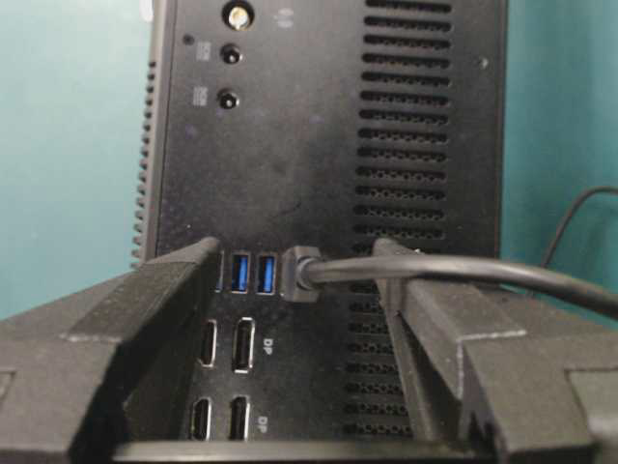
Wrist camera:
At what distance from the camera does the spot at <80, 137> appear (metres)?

0.380 m

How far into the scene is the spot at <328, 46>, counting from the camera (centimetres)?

20.5 cm

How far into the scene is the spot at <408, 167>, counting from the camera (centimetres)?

20.3 cm

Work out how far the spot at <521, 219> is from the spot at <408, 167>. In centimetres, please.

21.7 cm

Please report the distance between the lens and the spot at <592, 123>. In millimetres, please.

398 mm

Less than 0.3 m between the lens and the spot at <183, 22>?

Yep

